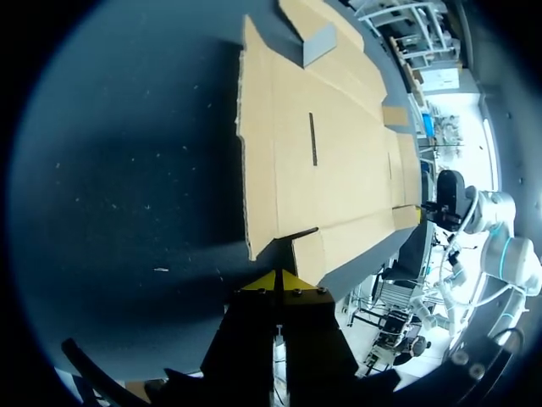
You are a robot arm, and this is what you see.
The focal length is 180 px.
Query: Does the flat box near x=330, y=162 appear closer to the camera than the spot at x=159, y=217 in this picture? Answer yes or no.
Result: no
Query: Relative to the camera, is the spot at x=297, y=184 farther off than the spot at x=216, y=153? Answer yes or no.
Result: yes
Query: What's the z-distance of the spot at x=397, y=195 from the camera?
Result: Roughly 26.9 cm.
